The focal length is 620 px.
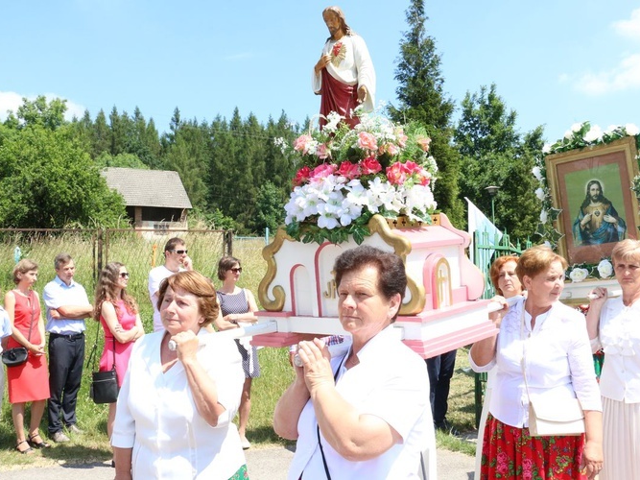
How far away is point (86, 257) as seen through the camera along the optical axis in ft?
43.1

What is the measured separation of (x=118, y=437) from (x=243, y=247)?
12.9 m

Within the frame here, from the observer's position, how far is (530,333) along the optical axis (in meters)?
3.15

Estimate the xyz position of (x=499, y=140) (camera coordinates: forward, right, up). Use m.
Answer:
(38.23, 10.99, 6.08)

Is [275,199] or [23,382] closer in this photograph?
[23,382]

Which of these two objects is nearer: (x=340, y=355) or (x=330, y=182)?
(x=340, y=355)

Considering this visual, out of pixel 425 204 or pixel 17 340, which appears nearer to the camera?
pixel 425 204

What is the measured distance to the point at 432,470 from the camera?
7.01 ft

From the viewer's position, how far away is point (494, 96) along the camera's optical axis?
38728 mm

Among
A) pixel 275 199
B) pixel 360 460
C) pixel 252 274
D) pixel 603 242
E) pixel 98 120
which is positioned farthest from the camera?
pixel 98 120

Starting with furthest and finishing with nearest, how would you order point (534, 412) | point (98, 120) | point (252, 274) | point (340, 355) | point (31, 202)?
point (98, 120), point (31, 202), point (252, 274), point (534, 412), point (340, 355)

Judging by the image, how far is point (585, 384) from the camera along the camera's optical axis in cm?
299

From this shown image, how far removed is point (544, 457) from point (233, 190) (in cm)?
6029

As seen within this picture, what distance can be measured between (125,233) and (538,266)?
37.6 feet

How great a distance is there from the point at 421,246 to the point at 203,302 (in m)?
1.07

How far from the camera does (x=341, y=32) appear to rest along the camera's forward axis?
372 cm

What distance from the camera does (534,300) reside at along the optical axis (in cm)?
321

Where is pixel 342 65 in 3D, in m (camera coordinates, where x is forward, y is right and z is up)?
(3.70, 0.13, 1.04)

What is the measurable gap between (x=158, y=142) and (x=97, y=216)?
50.1m

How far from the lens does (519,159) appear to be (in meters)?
34.5

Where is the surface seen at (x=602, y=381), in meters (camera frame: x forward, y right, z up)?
(3.78, 1.70, -0.85)

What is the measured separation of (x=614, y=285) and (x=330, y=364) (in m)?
2.66

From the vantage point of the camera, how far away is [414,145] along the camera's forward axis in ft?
10.7
